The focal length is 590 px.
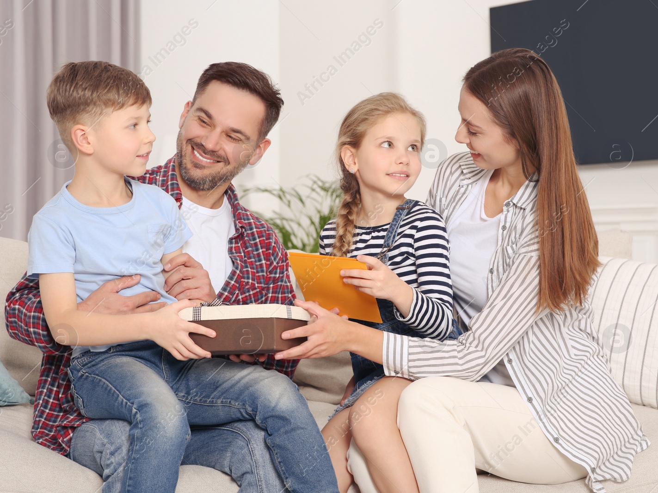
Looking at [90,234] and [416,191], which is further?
[416,191]

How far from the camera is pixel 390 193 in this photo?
1438 millimetres

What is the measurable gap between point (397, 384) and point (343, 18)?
3.12m

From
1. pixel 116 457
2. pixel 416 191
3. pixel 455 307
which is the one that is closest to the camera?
pixel 116 457

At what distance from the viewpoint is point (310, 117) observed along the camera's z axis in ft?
12.7

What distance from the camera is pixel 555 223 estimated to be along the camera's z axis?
1.19 m

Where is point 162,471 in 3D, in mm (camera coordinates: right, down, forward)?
(-283, 386, 1016)

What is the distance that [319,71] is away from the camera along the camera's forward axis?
12.6 ft

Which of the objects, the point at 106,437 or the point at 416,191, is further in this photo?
the point at 416,191

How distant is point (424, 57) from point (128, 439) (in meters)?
3.04

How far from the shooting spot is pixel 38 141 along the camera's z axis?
3.18 m

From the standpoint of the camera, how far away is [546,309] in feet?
4.02

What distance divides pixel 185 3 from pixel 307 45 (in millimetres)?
795

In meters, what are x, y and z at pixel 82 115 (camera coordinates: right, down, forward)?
(-0.49, -0.26, 1.18)

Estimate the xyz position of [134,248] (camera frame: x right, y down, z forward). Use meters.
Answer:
(-0.39, 0.00, 1.21)

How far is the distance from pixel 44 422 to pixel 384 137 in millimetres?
990

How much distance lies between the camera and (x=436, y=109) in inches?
138

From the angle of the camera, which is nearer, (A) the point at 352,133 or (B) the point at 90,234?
(B) the point at 90,234

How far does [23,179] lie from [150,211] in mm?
2227

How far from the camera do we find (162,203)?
4.31ft

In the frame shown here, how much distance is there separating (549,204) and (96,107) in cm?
93

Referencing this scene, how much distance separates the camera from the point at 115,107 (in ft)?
3.87

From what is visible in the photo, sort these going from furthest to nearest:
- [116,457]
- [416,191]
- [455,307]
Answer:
[416,191], [455,307], [116,457]
